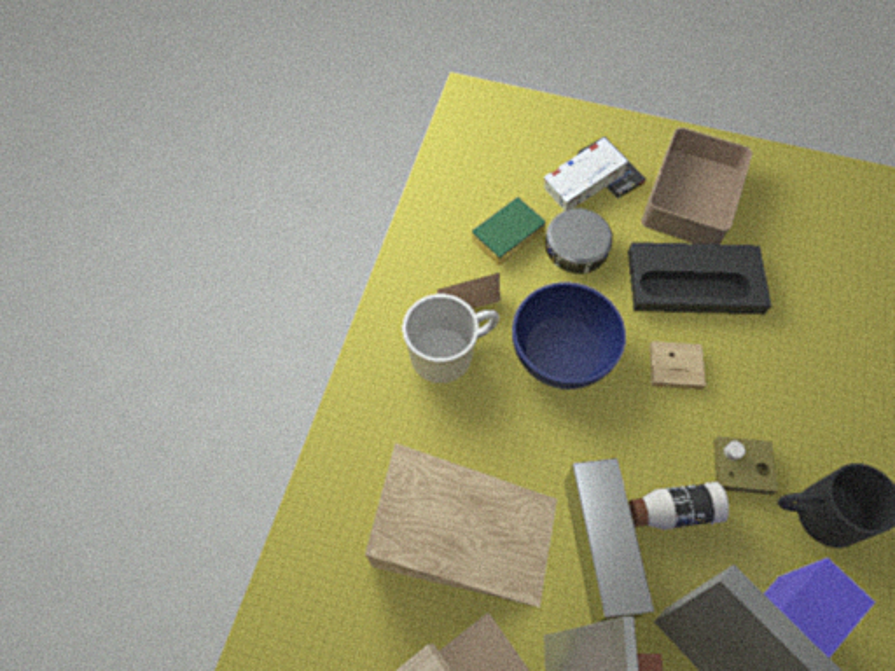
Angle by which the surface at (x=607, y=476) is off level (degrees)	0 deg
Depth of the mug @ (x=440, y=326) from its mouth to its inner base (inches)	3 inches
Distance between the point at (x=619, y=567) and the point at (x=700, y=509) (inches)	5 inches
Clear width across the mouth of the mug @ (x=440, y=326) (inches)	3 inches
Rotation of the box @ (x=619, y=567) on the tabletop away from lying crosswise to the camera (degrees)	83 deg
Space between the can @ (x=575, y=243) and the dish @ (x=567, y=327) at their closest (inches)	2 inches
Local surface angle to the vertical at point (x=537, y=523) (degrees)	68 deg
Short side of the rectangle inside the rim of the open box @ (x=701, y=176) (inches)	4 inches
